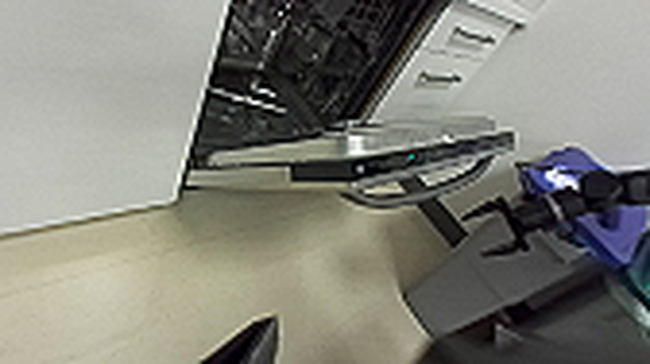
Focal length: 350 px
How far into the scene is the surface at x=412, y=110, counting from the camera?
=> 1.209 m
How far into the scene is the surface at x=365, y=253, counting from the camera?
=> 1.389 m
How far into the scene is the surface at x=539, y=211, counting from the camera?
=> 0.628 m
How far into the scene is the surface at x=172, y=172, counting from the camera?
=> 0.804 m
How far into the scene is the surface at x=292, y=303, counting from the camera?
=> 1.101 m
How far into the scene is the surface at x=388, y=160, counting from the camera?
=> 0.569 m
